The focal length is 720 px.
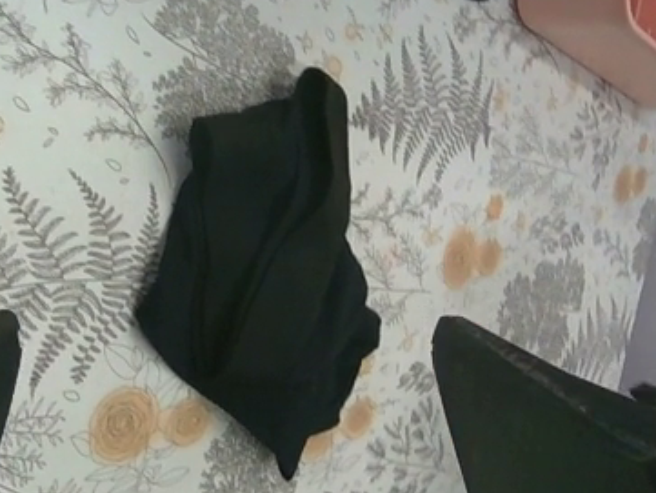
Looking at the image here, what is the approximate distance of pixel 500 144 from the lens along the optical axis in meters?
0.559

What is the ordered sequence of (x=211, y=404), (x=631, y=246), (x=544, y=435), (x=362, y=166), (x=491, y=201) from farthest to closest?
(x=631, y=246)
(x=491, y=201)
(x=362, y=166)
(x=211, y=404)
(x=544, y=435)

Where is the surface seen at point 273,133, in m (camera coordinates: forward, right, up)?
(0.339, -0.026, 0.054)

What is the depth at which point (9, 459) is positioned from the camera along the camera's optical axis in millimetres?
302

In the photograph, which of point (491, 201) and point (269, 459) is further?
point (491, 201)

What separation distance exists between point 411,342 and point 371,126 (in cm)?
16.1

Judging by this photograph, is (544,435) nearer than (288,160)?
Yes

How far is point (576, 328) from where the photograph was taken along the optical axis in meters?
0.716

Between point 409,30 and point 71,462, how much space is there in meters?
0.322

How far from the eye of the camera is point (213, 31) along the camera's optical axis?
1.133 feet

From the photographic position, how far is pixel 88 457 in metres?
0.332

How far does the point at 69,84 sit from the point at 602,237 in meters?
0.570

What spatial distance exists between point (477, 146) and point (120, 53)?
0.301 metres

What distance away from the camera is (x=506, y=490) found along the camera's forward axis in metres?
0.115

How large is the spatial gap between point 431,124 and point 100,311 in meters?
0.266

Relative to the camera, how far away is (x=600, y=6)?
492 millimetres

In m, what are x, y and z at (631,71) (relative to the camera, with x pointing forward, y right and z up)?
(0.606, 0.241, 0.140)

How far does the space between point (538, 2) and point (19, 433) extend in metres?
0.443

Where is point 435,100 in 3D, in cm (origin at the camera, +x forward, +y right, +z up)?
(48.8, 7.0, 9.7)

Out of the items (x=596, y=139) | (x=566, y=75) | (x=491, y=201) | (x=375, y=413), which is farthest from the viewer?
(x=596, y=139)

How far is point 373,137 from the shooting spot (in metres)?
0.449

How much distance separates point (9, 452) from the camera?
0.988 ft

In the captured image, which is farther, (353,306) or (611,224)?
(611,224)
